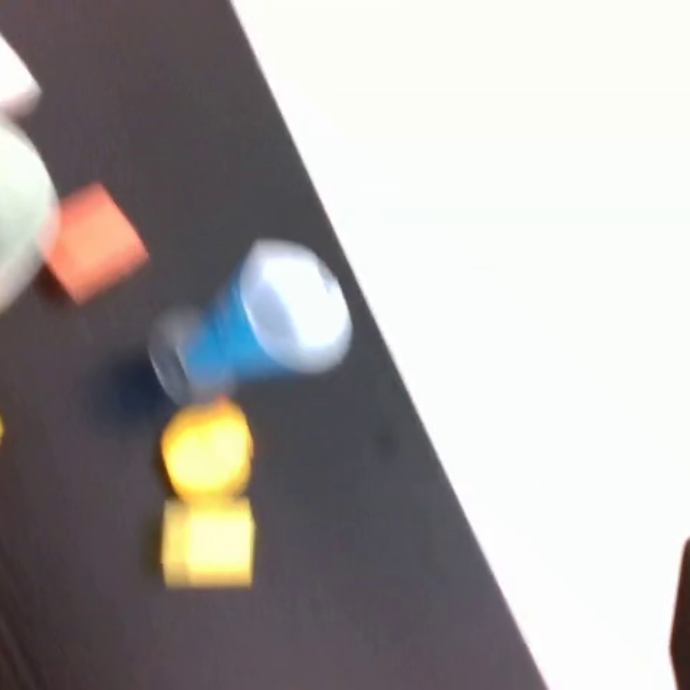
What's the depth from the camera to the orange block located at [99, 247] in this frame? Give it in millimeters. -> 515 millimeters
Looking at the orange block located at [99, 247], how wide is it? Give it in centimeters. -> 5.5 centimeters
